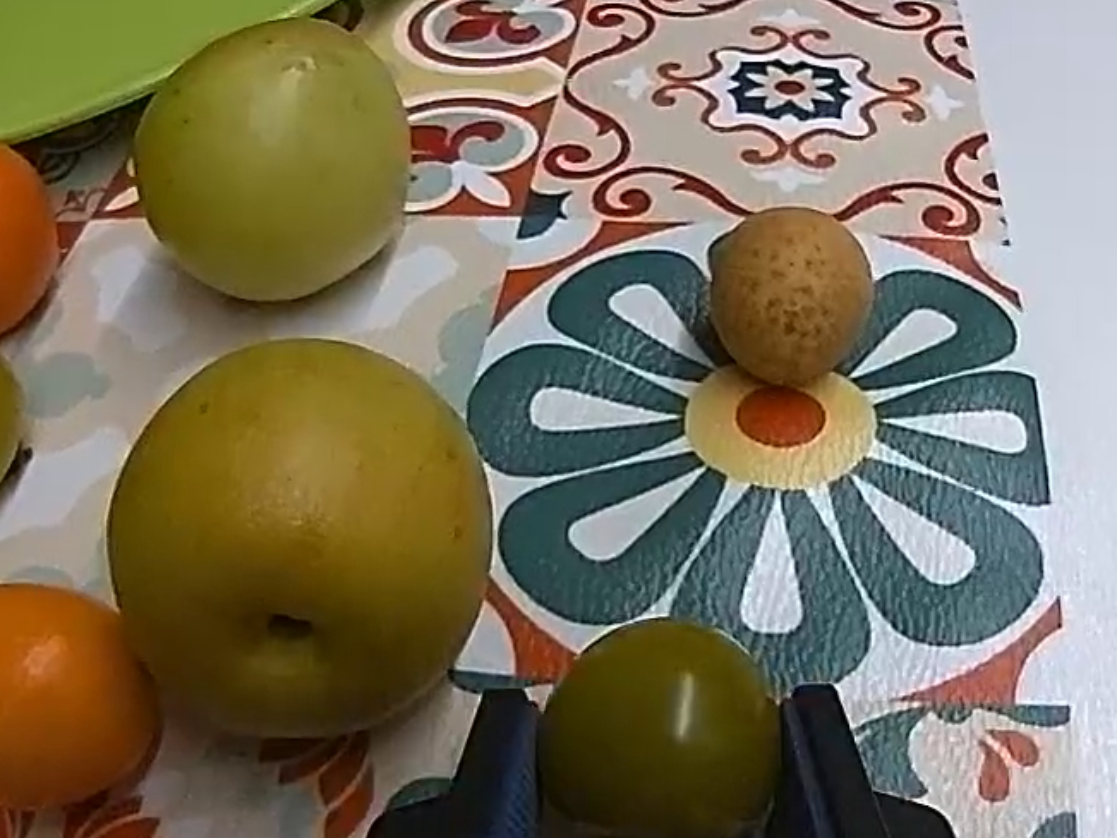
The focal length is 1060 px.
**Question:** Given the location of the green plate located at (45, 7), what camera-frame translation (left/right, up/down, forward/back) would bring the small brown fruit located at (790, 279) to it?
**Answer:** Left 20.5 centimetres; up 10.6 centimetres; forward 10.7 centimetres.

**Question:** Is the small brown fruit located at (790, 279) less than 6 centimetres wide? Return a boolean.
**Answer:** True

